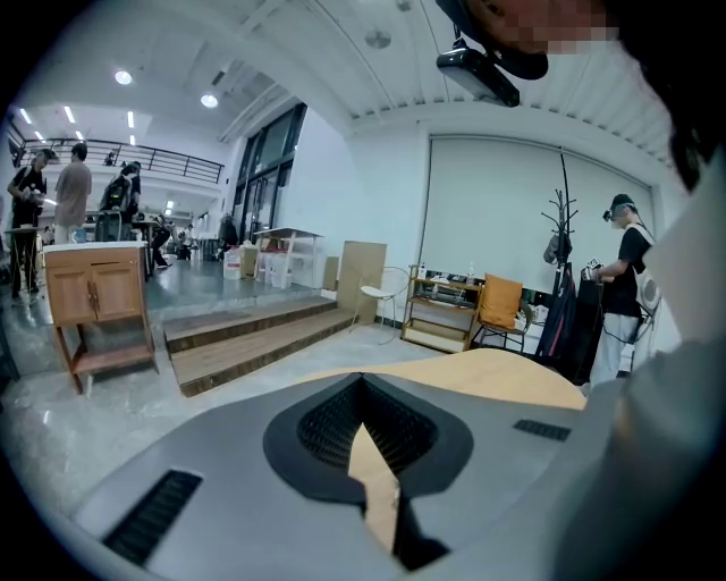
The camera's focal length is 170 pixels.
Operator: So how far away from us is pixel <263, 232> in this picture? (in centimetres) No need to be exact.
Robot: Looks like 211 centimetres.
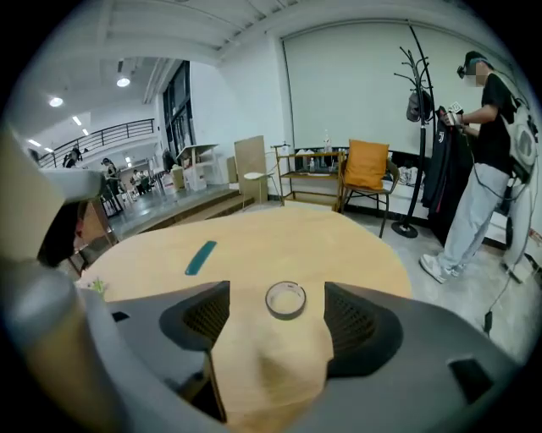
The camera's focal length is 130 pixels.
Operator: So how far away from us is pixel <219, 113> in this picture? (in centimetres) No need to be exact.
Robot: Looks like 179 centimetres.
